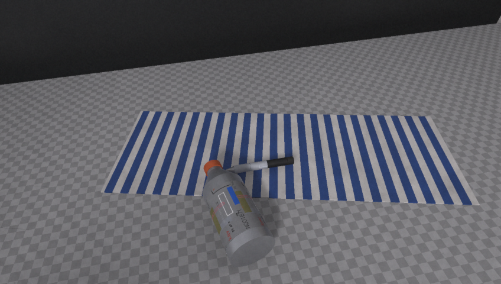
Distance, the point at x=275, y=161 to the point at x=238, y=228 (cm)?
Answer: 18.2 cm
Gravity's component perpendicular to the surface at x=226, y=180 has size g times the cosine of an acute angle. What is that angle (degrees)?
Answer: 8 deg
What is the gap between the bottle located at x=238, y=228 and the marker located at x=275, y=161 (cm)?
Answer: 1.7 cm
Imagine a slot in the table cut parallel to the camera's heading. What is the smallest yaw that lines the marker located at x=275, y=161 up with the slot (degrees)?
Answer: 80 deg
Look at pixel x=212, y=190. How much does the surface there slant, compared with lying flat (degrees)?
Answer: 38 deg
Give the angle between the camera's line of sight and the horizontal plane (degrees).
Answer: 44 deg
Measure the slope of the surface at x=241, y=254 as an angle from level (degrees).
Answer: 90 deg
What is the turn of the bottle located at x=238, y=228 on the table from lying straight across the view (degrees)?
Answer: 66 deg
